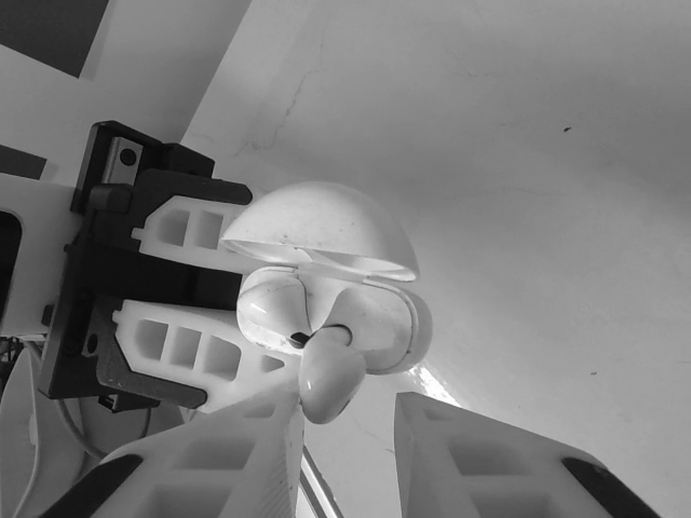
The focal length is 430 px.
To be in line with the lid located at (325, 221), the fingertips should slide 0.5cm left.
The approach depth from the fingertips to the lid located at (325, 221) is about 1.1cm.
